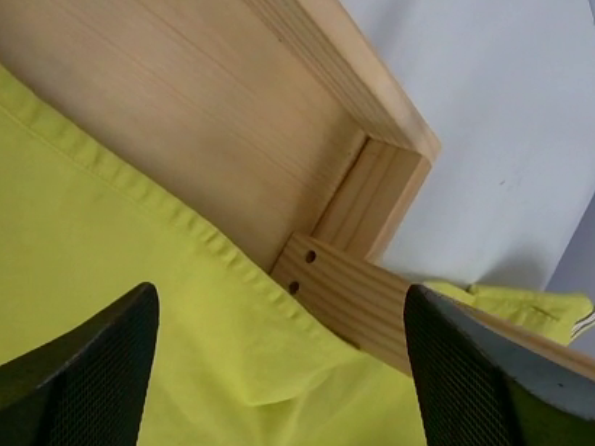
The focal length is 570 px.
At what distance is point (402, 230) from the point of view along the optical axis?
47.5 cm

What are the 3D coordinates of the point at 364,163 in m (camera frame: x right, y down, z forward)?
(0.045, -0.040, 0.385)

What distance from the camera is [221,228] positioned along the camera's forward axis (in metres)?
0.326

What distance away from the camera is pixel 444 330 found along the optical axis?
11.0 cm

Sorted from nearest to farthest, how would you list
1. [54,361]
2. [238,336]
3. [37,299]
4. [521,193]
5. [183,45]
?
[54,361], [37,299], [183,45], [238,336], [521,193]

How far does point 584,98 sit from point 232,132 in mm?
517

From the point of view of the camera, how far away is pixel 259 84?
31.1cm

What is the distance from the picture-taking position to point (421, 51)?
1.341ft

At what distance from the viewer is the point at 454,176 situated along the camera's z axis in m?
0.507

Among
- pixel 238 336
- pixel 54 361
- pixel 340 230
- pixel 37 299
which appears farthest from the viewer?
pixel 340 230

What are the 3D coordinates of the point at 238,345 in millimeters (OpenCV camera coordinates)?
(-33, 68, 319)

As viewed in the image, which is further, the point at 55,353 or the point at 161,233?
the point at 161,233

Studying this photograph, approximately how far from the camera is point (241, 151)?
12.56 inches

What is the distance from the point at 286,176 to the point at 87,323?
9.83 inches

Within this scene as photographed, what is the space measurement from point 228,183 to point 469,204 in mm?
303

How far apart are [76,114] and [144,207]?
5.5 cm

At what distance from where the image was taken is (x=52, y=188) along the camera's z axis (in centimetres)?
23.2

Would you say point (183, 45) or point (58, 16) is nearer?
point (58, 16)

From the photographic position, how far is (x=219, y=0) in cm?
27.6

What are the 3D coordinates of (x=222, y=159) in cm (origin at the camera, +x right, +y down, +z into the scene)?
(-4.1, -3.5, 31.1)

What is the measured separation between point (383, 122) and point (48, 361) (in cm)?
28.3

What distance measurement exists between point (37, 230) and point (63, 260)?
19mm
